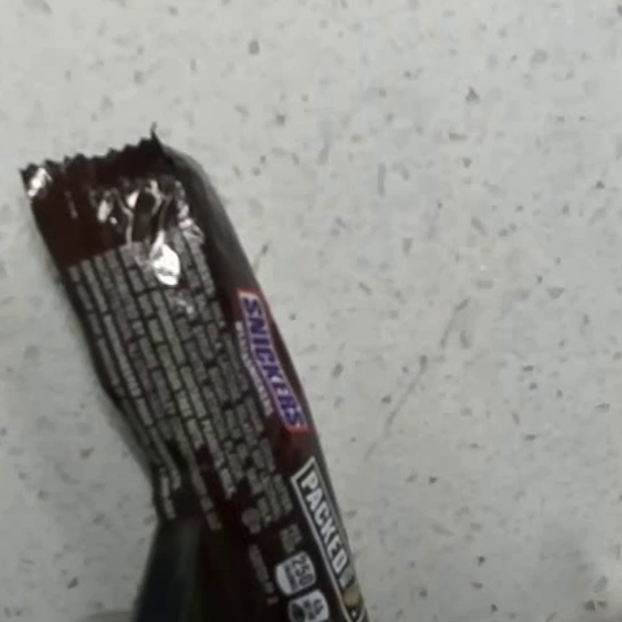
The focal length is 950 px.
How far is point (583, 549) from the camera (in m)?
0.219
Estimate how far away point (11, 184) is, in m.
0.193
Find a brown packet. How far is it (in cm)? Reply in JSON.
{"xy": [164, 294], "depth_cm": 17.3}
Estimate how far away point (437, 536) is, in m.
0.217
